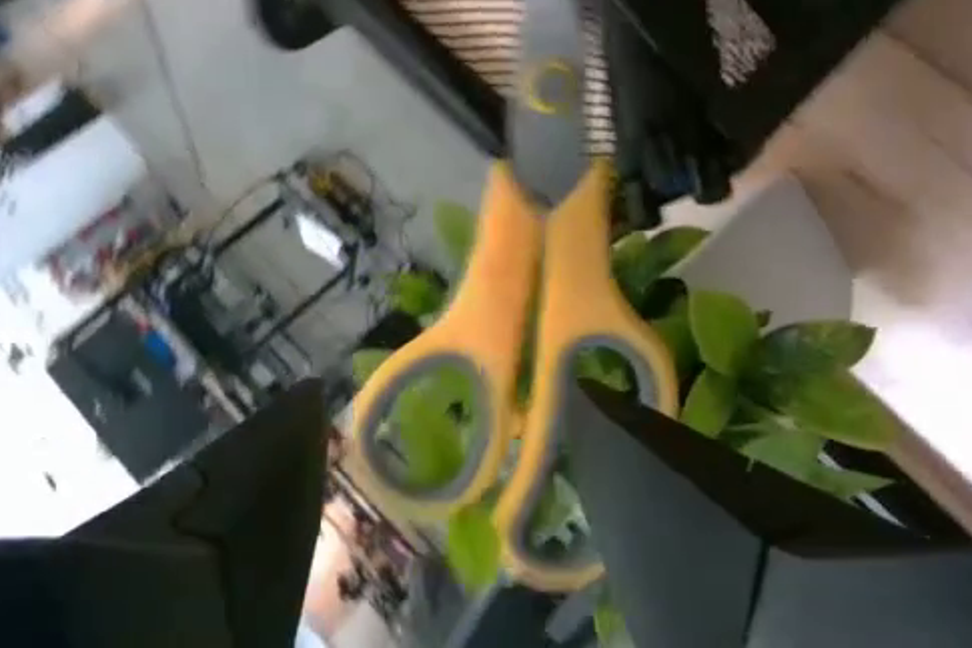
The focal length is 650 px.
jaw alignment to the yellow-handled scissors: 2.8 cm right, then 2.2 cm up
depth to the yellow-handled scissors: 14.7 cm
